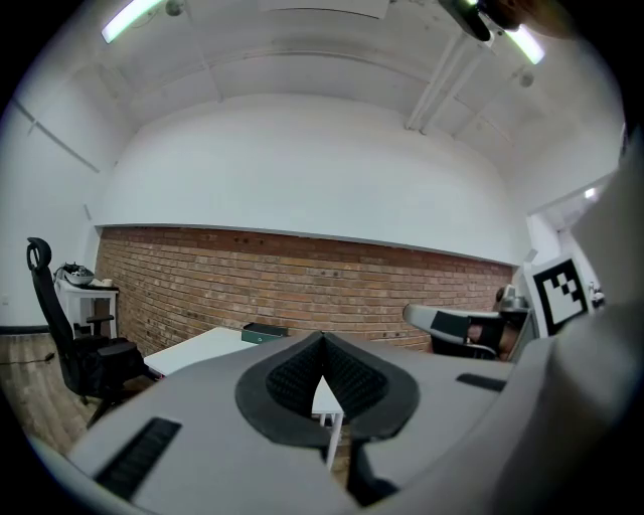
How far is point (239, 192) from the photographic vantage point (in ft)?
3.072

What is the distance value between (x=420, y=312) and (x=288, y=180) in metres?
1.086

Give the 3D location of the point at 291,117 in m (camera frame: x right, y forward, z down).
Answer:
(-0.280, 1.105, -1.316)

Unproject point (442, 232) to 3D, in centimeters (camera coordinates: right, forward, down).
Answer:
(97.3, 103.0, -20.2)

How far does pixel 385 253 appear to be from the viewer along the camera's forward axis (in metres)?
1.098

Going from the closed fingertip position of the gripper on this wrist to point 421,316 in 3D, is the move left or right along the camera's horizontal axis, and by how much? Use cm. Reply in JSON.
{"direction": "right", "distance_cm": 9.0}

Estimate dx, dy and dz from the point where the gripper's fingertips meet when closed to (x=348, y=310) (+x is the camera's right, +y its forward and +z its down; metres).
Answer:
(0.179, 0.893, 0.307)

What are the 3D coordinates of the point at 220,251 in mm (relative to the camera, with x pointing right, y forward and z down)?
(-735, 998, -43)

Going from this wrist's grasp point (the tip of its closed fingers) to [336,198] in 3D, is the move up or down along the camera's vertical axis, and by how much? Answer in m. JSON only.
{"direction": "up", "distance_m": 0.455}

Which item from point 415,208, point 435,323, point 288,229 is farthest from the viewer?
point 415,208

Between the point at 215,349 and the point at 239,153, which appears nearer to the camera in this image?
the point at 215,349

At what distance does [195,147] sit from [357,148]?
1475 mm

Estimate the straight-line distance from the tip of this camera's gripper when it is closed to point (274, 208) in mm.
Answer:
960

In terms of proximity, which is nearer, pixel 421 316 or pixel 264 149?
pixel 421 316

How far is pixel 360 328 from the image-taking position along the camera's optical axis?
0.987 metres

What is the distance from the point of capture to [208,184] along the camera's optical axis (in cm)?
92.9

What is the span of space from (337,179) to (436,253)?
1.038 metres

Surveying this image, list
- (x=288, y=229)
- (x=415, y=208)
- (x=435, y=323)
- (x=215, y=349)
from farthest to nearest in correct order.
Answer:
(x=415, y=208) → (x=288, y=229) → (x=215, y=349) → (x=435, y=323)

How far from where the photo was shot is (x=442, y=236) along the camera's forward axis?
102.3 cm

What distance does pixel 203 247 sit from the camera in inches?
38.97

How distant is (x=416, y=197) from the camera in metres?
1.060

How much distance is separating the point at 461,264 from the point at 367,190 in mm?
1156

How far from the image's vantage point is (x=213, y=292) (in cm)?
94.2

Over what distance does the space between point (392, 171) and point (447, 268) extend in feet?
3.180

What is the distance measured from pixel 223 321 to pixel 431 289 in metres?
1.609

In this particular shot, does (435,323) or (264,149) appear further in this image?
(264,149)

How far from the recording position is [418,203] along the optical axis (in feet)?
3.449
